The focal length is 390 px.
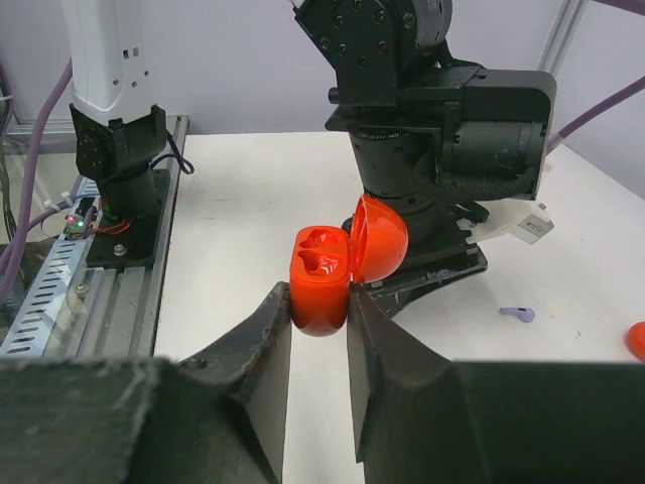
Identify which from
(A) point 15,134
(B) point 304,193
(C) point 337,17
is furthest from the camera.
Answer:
(A) point 15,134

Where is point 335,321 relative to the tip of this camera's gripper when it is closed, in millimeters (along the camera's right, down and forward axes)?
(5, 8, -20)

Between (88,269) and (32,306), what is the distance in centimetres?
6.0

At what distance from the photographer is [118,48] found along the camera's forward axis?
1.129 ft

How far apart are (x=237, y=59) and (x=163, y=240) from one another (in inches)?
15.73

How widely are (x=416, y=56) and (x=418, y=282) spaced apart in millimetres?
169

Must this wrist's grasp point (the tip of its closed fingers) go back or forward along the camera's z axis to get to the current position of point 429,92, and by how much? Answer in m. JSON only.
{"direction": "forward", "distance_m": 0.061}

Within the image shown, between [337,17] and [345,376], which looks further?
[345,376]

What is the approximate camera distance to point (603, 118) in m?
0.687

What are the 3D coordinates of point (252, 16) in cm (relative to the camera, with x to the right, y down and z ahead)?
(-12.0, -38.3, 65.3)

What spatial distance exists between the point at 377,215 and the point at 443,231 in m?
0.189

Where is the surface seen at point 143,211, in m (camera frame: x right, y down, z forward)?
(-0.220, -0.041, 0.475)

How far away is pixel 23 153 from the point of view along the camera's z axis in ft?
2.164

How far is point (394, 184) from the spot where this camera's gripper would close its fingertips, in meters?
0.131

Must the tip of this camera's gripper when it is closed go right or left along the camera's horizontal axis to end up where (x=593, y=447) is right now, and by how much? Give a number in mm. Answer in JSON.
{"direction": "right", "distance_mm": 22}

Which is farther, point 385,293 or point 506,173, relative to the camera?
point 385,293

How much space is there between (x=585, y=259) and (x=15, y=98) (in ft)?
2.973

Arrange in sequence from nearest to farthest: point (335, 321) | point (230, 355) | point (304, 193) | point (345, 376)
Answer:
point (230, 355), point (335, 321), point (345, 376), point (304, 193)

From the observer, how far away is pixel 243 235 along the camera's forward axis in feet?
1.562

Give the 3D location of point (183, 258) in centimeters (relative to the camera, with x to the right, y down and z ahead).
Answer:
(-15.8, 1.6, 44.0)

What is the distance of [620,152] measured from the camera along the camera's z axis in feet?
2.165

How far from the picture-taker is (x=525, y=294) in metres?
0.429

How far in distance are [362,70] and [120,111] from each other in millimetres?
275

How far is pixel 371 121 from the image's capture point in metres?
0.236

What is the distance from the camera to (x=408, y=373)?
68 mm

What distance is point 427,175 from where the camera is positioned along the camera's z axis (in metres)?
0.242

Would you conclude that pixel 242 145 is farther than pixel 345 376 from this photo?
Yes
